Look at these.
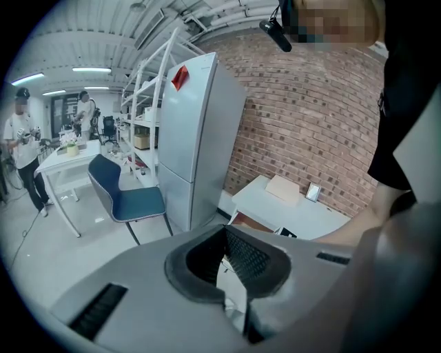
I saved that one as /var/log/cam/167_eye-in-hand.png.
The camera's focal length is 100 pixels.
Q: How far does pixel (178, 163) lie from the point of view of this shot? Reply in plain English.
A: Looking through the camera, pixel (178, 163) is about 0.731 meters away.
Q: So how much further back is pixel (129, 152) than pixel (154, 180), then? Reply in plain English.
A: The offset in depth of pixel (129, 152) relative to pixel (154, 180) is 0.812 meters.
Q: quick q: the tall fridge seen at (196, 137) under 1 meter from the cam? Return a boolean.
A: true
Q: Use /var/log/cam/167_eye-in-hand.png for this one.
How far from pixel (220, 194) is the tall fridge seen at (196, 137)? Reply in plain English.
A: Measured in 3D, the distance from the tall fridge seen at (196, 137) to pixel (220, 194) is 0.812 meters.
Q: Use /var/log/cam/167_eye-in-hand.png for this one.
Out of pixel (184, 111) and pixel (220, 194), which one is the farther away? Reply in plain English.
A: Ranking pixel (184, 111) and pixel (220, 194) by depth, the farther comes out as pixel (220, 194).
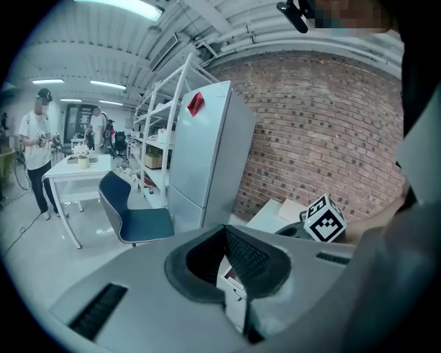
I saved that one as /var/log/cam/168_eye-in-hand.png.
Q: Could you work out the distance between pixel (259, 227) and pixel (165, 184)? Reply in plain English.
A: The distance of pixel (259, 227) from pixel (165, 184) is about 0.960 meters.
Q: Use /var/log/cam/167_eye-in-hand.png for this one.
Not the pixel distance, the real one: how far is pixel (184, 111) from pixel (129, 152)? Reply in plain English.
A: The distance of pixel (184, 111) from pixel (129, 152) is about 2.151 meters.
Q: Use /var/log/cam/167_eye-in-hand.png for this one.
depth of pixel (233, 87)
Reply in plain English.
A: Pixel (233, 87) is at a depth of 0.650 meters.
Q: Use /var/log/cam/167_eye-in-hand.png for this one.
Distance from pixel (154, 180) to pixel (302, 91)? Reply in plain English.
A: distance from pixel (302, 91) to pixel (154, 180) is roughly 1.661 meters
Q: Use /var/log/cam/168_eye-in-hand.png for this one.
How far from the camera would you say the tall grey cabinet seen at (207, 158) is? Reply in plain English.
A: The tall grey cabinet seen at (207, 158) is at a depth of 0.633 meters.
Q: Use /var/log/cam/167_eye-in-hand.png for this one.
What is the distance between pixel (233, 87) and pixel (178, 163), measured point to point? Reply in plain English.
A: Pixel (233, 87) and pixel (178, 163) are 0.715 meters apart.
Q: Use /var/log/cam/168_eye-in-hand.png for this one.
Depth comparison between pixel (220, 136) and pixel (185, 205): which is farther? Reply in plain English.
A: Of pixel (220, 136) and pixel (185, 205), the camera is farther from pixel (185, 205).
